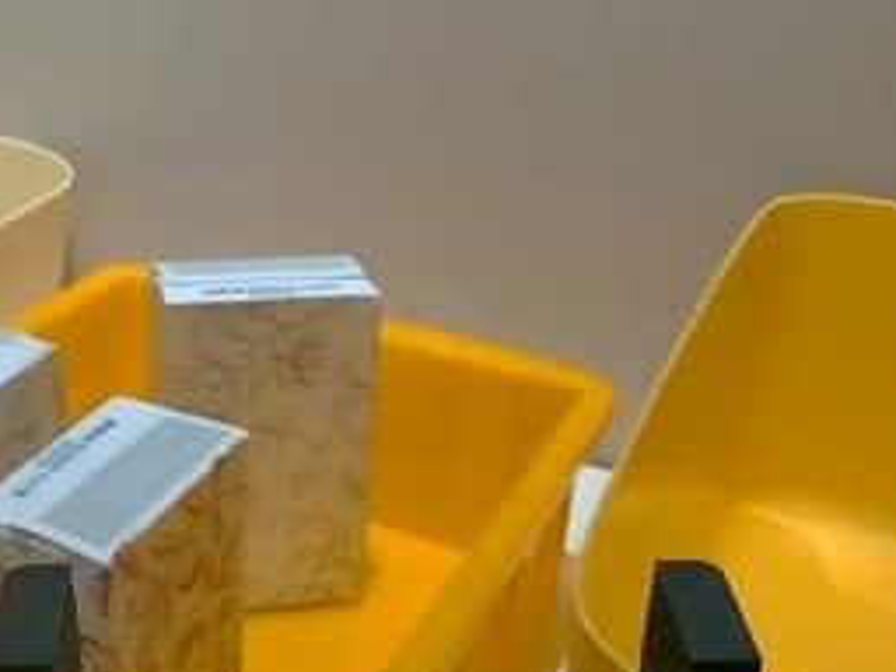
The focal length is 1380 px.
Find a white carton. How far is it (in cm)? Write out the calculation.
Location: (264, 348)
Endpoints: (267, 260), (267, 603)
Span in the image = 603 - 260 = 343 px
Actual span ≈ 10.2 cm
Distance from the camera = focal length · actual span / span in the image = 1380 · 10.2 / 343 = 41.0 cm
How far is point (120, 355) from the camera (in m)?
0.472
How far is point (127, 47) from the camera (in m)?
0.541
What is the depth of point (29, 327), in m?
0.427
